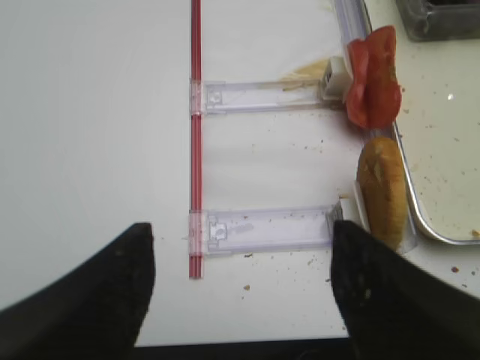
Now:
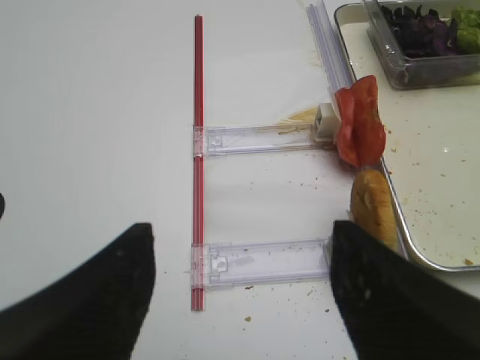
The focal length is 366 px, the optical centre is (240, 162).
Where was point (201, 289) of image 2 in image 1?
[199, 256]
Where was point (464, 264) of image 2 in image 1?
[471, 236]
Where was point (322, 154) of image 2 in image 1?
[329, 114]
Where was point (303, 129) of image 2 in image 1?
[310, 85]
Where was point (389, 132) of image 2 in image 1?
[403, 90]
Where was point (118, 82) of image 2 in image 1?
[105, 27]
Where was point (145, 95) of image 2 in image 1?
[137, 43]
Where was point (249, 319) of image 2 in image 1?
[248, 287]
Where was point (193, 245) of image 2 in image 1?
[191, 211]
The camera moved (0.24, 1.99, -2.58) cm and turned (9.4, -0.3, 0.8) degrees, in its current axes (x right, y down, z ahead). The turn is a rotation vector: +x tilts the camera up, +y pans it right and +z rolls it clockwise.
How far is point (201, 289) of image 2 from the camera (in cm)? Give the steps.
Same point in image 1: (199, 256)
Lens distortion: small
Without the rotation = (199, 256) rotated by (-9.4, 0.3, -0.8) degrees = (200, 324)
Disparity in y = 324 - 289 = 35 px
Pixels from centre = 324 - 162 = 162 px
Depth = (focal length · move down - pixels from centre · move ahead) / disparity = (366 · 1.99 - 162 · (-2.58)) / 35 = (728.34 - (-417.96)) / 35 = 1146.3 / 35 = 32.8 cm
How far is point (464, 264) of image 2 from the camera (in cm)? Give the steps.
Same point in image 1: (471, 236)
Lens distortion: small
Without the rotation = (471, 236) rotated by (-9.4, 0.3, -0.8) degrees = (486, 298)
Disparity in y = 298 - 264 = 34 px
Pixels from centre = 298 - 162 = 136 px
Depth = (focal length · move down - pixels from centre · move ahead) / disparity = (366 · 1.99 - 136 · (-2.58)) / 34 = (728.34 - (-350.88)) / 34 = 1079.22 / 34 = 31.7 cm
